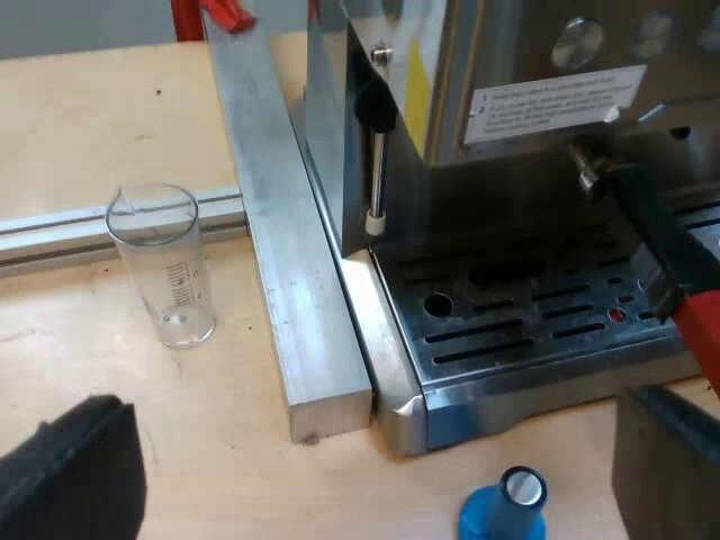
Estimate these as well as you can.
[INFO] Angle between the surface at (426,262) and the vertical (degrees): 88
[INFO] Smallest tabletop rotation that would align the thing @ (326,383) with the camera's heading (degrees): 17
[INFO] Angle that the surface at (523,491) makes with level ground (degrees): 2
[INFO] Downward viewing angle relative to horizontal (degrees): 51
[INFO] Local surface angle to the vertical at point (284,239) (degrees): 90
